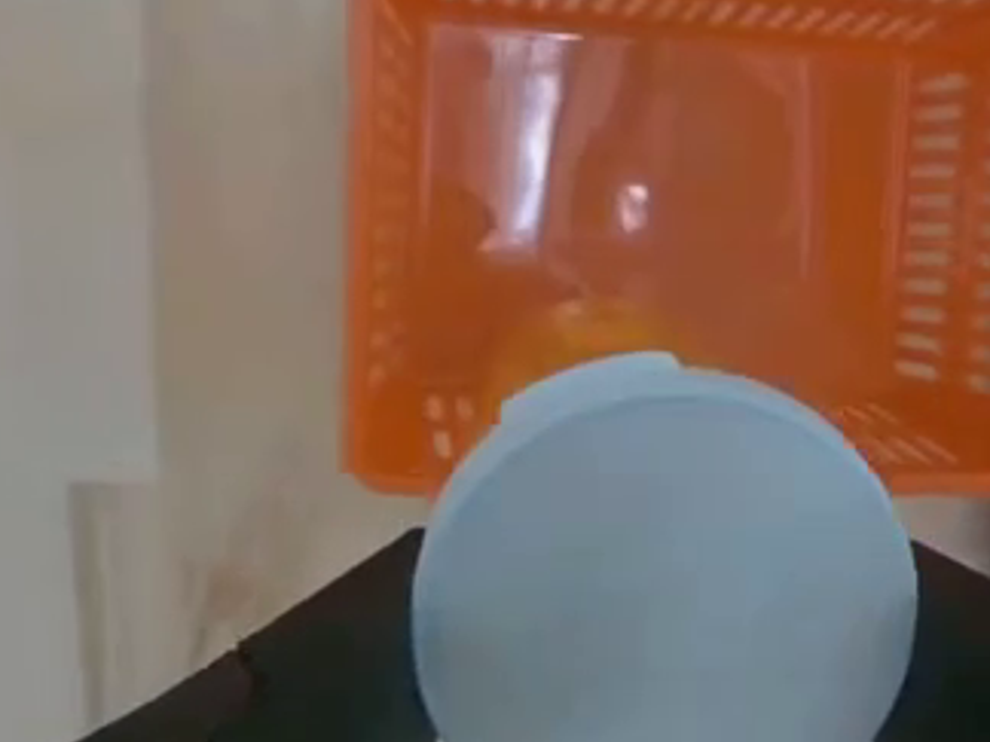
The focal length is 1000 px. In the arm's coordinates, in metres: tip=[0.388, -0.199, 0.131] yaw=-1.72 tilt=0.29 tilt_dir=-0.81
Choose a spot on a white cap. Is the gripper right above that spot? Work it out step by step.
White cap: at (664, 596)
Where the gripper would land: (651, 565)
Gap right in the picture ≈ -0.002 m
Gap up in the picture ≈ 0.001 m
Picture right, in the arm's axes = (cos(yaw), sin(yaw)) = (cos(-1.72), sin(-1.72)) = (-0.149, -0.989)
Picture up, in the arm's axes = (-sin(yaw), cos(yaw)) = (0.989, -0.149)
Move = gap right × picture right + gap up × picture up = -0.002 × (-0.149, -0.989) + 0.001 × (0.989, -0.149) = (0.001, 0.002) m
New position = tip + move = (0.388, -0.199) + (0.001, 0.002) = (0.389, -0.197) m
Distance to move = √(0.001² + 0.002²) = 0.002 m
Lined up (within 0.02 m)? 0.002 < 0.02, so yes
